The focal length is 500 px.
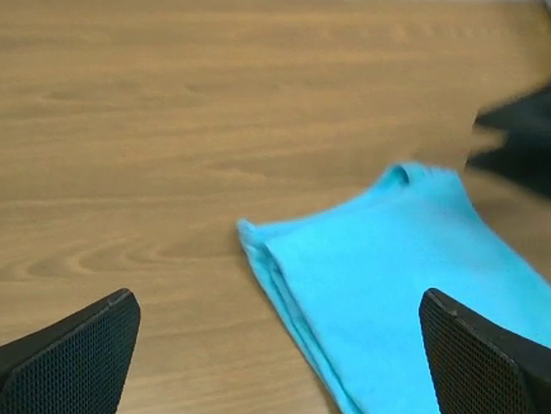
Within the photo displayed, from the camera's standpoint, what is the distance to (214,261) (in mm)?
382

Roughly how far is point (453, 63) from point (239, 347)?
15.43 inches

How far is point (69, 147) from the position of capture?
1.382ft

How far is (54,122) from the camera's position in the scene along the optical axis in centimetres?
43.2

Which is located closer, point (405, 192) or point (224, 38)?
point (405, 192)

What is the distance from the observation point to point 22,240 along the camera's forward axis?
0.372 m

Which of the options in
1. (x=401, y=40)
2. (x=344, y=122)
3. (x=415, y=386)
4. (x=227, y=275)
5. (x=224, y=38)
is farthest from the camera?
(x=401, y=40)

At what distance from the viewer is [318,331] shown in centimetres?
34.4

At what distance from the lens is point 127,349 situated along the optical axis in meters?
0.140

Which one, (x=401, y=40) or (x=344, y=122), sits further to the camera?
(x=401, y=40)

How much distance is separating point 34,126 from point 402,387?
358mm

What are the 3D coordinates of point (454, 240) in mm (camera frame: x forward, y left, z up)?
(411, -151, -28)

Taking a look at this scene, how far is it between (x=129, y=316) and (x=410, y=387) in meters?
0.249

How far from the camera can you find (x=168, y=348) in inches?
13.51

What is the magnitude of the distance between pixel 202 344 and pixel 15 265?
146mm

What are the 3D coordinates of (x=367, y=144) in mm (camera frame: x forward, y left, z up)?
(466, -86, 58)

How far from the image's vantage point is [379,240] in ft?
1.287

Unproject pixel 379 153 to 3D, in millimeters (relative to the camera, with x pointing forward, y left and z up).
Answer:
(462, -97, 49)

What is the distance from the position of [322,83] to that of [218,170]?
0.495ft

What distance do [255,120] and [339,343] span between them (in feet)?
0.727

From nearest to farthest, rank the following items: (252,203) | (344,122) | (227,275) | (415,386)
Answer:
(415,386)
(227,275)
(252,203)
(344,122)

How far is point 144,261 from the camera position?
375mm

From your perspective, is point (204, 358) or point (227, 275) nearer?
point (204, 358)
